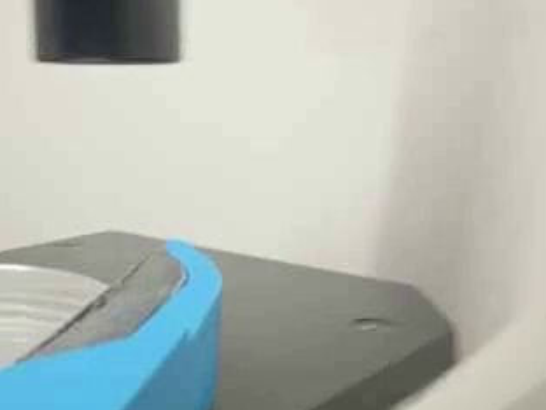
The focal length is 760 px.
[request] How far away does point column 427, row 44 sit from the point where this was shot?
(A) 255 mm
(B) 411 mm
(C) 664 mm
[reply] B
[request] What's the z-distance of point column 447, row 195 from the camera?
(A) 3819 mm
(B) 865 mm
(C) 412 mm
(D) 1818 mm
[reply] C
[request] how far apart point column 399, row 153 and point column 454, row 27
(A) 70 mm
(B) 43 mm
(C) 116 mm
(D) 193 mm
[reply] A
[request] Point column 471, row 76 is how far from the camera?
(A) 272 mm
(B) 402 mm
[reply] B
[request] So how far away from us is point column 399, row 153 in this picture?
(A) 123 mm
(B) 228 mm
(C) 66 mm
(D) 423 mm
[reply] D
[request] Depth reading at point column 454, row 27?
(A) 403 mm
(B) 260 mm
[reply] A
